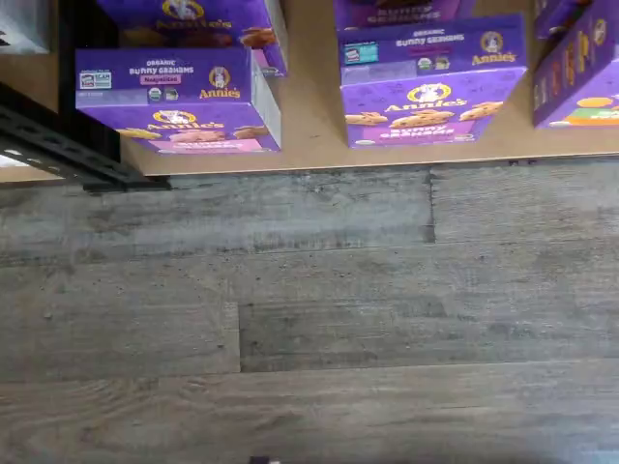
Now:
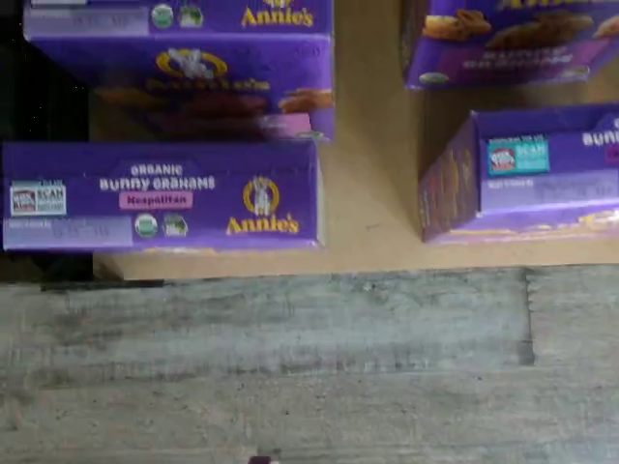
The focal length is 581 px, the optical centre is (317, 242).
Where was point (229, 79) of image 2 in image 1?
[206, 20]
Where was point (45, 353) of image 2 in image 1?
[85, 238]
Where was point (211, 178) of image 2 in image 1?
[191, 67]
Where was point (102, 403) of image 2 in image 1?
[126, 273]
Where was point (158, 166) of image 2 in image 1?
[161, 61]
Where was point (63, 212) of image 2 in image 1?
[109, 86]
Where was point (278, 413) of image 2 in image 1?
[252, 279]
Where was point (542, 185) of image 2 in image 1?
[374, 69]
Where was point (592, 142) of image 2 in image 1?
[401, 44]
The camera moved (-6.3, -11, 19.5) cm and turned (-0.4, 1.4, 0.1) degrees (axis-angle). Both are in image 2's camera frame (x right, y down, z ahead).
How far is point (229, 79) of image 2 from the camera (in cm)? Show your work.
Match in image 1: (206, 20)
Lens distortion: small
Corrected for the turn = (206, 20) rotated by (0.4, -1.4, -0.1) degrees = (190, 14)
Parallax in y = 14 - 79 = -65 px
Pixels from centre = 14 - 242 = -228 px
Depth = (focal length * move down - pixels from centre * move ahead) / parallax = (581 * (-11) - (-228) * 19.5) / (-65) = (-6391 - (-4446)) / (-65) = -1945 / (-65) = 29.9 cm
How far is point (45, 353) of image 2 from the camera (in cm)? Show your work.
Match in image 1: (85, 238)
Lens distortion: small
Corrected for the turn = (85, 238) rotated by (0.4, -1.4, -0.1) degrees = (68, 234)
Parallax in y = 234 - 353 = -119 px
Pixels from centre = 234 - 242 = -8 px
Depth = (focal length * move down - pixels from centre * move ahead) / parallax = (581 * (-11) - (-8) * 19.5) / (-119) = (-6391 - (-156)) / (-119) = -6235 / (-119) = 52.4 cm
